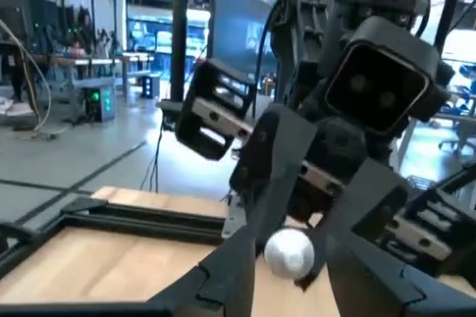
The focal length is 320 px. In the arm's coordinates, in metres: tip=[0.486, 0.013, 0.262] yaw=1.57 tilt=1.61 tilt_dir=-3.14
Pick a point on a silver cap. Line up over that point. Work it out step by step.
Silver cap: pixel (288, 251)
Where the gripper would land: (286, 244)
Error right in the image ≈ 0.000 m
Error up in the image ≈ -0.002 m
Image right, in the arm's axes = (cos(yaw), sin(yaw)) = (cos(1.57), sin(1.57)) = (0.001, 1.000)
Image up, in the arm's axes = (-sin(yaw), cos(yaw)) = (-1.000, 0.001)
Move = error right × image right + error up × image up = 0.000 × (0.001, 1.000) + (-0.002) × (-1.000, 0.001) = (0.002, 0.000) m
Goal = tip + move = (0.486, 0.013) + (0.002, 0.000) = (0.488, 0.013) m
Length of the move = √(0.002² + 0.000²) = 0.002 m
Already lined up (within 0.02 m)? 0.002 < 0.02, so yes
